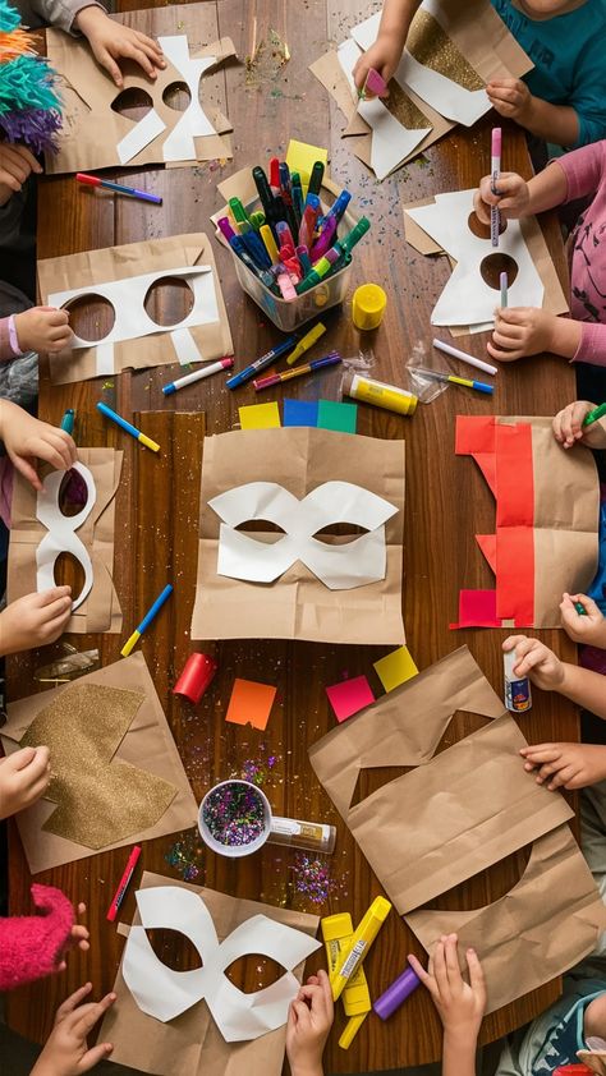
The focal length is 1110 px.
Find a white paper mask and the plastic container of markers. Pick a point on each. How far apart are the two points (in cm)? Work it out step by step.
White paper mask: pixel (216, 960), depth: about 129.0 cm
Plastic container of markers: pixel (308, 298), depth: about 129.3 cm
Offset in the image plane: about 77.7 cm
Depth offset = 129.3 - 129.0 = 0.3 cm
Distance = sqrt(offset in the image plane^2 + depth offset^2) = sqrt(77.7^2 + 0.3^2) = 77.7 cm
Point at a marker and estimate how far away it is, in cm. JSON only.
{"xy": [494, 182], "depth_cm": 134.3}
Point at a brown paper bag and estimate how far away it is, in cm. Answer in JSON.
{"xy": [440, 790], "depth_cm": 130.3}
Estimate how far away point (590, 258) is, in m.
1.48
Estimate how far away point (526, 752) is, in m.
1.30
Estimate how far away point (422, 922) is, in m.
1.29
